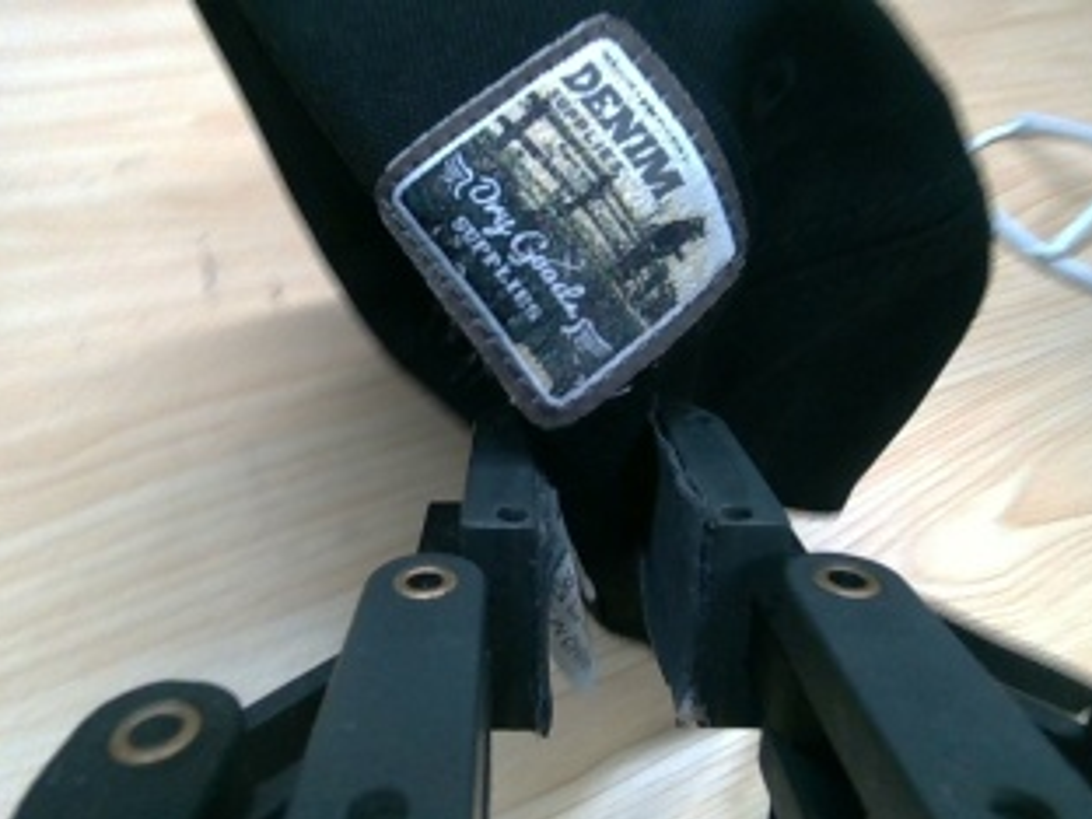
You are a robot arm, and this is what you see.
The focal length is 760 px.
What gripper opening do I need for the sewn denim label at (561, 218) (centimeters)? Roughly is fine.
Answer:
Approximately 3 cm.
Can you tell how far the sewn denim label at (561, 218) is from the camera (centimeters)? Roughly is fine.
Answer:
It's 8 cm away.
